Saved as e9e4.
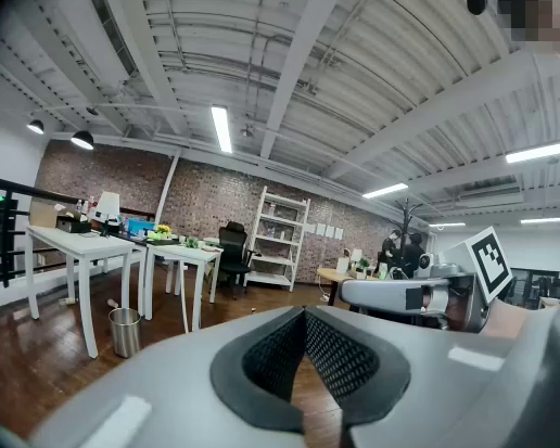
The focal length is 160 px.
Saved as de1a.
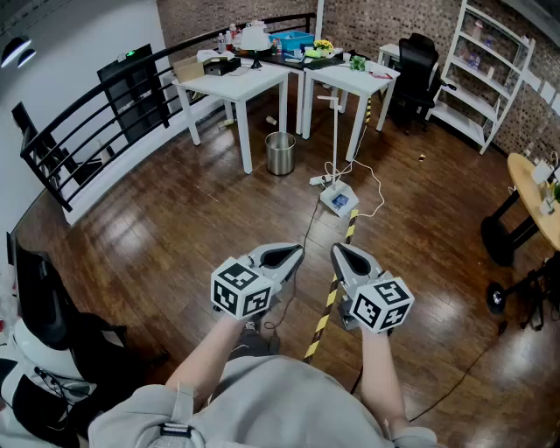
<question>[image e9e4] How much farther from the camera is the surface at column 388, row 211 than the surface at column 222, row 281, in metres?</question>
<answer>1.63</answer>
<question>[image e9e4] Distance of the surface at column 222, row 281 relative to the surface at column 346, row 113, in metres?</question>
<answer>3.45</answer>
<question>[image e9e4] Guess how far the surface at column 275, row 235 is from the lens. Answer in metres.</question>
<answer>3.43</answer>
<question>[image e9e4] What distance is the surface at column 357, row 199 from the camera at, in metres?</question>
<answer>4.38</answer>
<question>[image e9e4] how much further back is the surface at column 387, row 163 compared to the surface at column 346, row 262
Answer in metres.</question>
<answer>0.71</answer>
